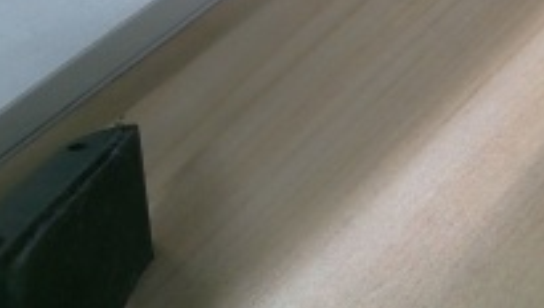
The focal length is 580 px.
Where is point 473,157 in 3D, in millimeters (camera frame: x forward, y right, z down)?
(107, 38, 1)

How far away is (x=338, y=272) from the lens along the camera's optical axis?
10.0 centimetres

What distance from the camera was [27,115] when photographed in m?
0.106

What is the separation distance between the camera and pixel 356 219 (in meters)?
0.104

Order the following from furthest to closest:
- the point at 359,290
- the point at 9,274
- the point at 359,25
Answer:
the point at 359,25 > the point at 359,290 > the point at 9,274

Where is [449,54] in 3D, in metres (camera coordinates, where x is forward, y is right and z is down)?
(0.117, 0.037, -0.021)

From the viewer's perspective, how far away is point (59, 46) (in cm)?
10.5

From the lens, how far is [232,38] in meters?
0.122

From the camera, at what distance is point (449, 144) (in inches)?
4.26

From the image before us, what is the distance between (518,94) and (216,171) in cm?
6.2

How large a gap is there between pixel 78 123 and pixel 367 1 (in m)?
0.065

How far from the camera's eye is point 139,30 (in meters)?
0.110

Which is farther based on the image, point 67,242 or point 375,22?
point 375,22

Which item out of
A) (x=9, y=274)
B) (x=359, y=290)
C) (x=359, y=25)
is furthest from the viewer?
(x=359, y=25)

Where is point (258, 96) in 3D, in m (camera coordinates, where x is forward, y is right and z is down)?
(0.116, -0.002, -0.012)

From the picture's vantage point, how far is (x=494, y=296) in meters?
0.096

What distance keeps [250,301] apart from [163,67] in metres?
0.051

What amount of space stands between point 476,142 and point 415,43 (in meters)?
0.025

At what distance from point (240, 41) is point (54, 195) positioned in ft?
0.211

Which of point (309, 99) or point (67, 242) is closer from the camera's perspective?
point (67, 242)

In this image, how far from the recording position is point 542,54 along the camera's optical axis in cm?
11.5

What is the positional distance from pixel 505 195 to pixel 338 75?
0.131 feet

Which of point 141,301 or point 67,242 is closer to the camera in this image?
point 67,242
